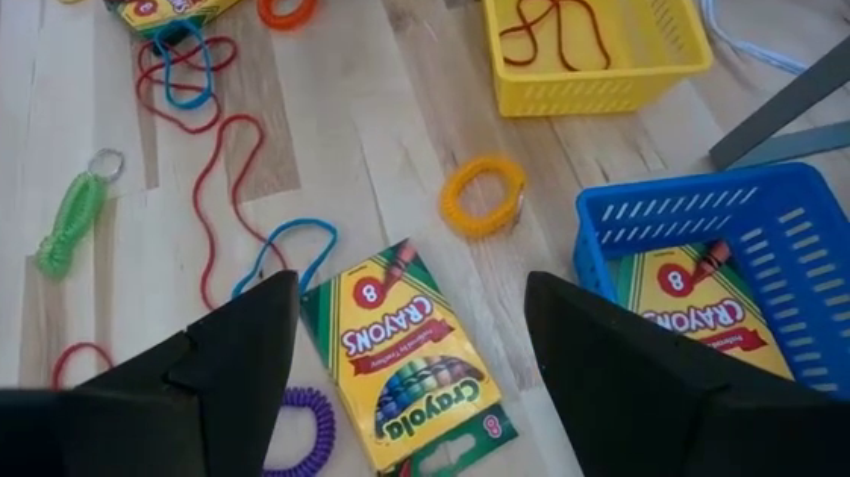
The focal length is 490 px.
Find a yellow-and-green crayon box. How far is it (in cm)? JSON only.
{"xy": [417, 385], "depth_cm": 24.6}
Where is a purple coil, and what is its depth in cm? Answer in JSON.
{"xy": [302, 399], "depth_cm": 25.4}
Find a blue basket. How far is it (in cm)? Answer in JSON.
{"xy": [767, 209], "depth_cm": 24.2}
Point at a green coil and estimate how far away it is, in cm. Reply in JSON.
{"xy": [84, 199], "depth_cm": 31.1}
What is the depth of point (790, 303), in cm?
23.6
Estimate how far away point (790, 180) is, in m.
0.231
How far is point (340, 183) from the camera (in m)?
0.311
